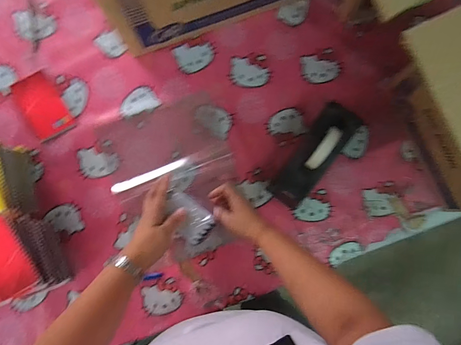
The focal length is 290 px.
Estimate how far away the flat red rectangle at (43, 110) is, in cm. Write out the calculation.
Endpoints: (26, 77), (59, 135)
True size ≈ 13.9 cm
Size in the image = √((59 - 26)² + (135 - 77)²) = 67 px
Distance = focal length × true size / size in the image = 290 × 13.9 / 67 = 60.2 cm
